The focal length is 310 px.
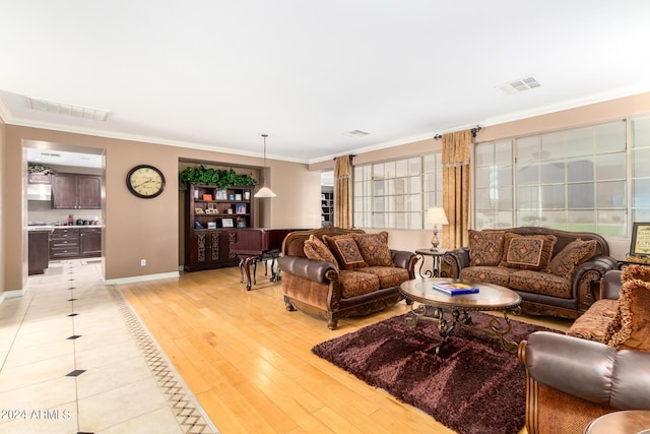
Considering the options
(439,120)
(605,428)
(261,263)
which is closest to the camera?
(605,428)

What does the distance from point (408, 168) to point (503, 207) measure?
1847 mm

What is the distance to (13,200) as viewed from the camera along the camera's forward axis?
14.5 feet

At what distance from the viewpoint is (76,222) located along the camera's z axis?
8.57 m

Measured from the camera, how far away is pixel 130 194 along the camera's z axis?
17.6 feet

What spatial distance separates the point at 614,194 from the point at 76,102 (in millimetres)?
6697

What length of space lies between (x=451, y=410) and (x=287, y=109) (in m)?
3.71

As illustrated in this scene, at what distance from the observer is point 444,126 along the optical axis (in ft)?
16.1

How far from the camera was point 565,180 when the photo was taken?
161 inches

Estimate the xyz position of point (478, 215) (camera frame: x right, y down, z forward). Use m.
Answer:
(2.45, -0.02, 4.88)

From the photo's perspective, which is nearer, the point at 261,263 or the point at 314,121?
the point at 314,121

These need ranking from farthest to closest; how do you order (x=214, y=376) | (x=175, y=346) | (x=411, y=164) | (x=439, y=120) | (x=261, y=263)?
(x=261, y=263) > (x=411, y=164) > (x=439, y=120) > (x=175, y=346) > (x=214, y=376)

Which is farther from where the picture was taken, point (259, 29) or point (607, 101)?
point (607, 101)

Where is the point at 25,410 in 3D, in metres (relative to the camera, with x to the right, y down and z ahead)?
(-1.84, 1.19, 1.88)

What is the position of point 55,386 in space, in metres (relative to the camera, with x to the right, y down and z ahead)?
(-1.87, 1.18, 2.12)

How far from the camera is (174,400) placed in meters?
1.97

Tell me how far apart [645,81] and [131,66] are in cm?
530

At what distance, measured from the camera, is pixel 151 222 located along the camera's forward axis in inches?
220

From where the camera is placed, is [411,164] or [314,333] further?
[411,164]

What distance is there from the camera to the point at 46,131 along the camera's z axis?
466 cm

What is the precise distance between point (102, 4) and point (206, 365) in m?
2.67

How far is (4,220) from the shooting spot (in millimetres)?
4312

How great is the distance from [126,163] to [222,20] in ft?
13.6
